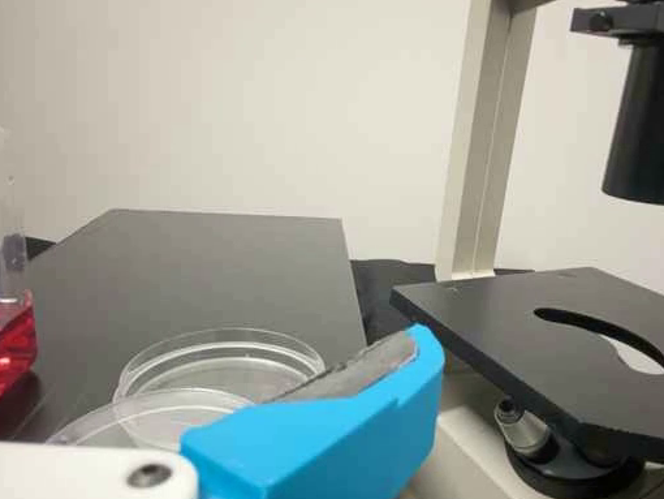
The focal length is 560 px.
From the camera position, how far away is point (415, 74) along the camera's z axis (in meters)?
0.979

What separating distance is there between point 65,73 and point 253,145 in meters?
0.329

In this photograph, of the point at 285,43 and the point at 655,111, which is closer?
the point at 655,111

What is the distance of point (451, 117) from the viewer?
99.7cm

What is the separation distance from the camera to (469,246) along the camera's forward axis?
421mm

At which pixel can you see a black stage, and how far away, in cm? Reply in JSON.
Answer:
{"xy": [578, 347], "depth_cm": 29.1}

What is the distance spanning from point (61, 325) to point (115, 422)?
14.7 centimetres

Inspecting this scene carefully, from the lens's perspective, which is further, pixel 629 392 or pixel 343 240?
pixel 343 240

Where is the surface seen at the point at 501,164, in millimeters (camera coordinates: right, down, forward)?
(123, -61, 407)

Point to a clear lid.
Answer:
[156, 420]

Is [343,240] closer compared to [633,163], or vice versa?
[633,163]

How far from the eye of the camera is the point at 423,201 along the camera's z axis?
1040mm

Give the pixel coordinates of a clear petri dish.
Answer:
[221, 360]

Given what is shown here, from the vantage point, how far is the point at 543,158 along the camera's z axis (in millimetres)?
998

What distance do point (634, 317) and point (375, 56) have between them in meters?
0.742

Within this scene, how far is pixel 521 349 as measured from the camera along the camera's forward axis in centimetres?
28.4

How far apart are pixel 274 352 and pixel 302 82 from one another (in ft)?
2.509

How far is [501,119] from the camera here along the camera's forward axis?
0.396 metres

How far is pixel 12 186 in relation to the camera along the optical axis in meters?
0.266

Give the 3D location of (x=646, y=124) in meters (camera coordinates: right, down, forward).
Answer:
(0.150, -0.060, 0.268)
